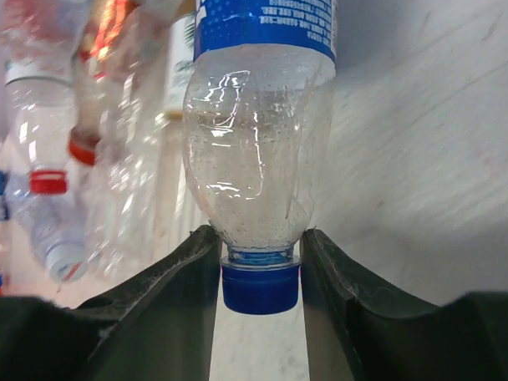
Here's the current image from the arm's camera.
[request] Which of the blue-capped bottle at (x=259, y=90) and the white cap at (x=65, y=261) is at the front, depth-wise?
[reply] the blue-capped bottle
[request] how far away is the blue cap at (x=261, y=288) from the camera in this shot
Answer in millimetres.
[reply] about 123 millimetres
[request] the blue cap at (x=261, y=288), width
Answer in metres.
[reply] about 0.016 metres
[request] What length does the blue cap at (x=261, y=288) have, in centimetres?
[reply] about 2.6 centimetres
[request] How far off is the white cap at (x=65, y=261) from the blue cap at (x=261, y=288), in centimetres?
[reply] about 25.4 centimetres
